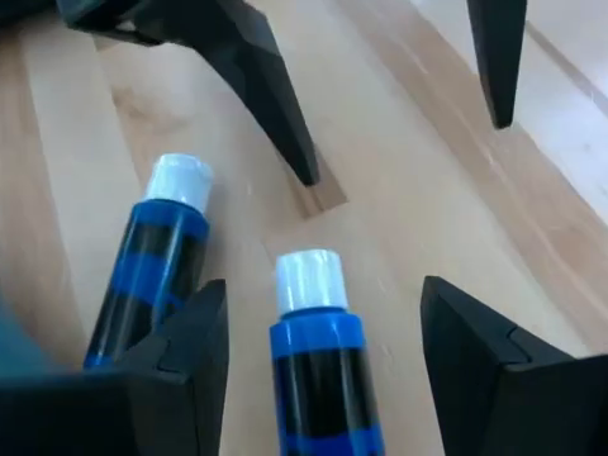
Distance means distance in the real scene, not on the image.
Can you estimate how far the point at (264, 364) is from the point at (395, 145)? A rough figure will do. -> 12 centimetres
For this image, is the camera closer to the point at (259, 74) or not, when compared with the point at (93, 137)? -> Yes
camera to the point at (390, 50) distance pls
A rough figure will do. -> 23 centimetres
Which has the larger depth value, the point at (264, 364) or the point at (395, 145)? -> The point at (395, 145)
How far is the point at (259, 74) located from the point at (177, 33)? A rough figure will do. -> 3 centimetres
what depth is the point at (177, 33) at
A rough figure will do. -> 13 centimetres
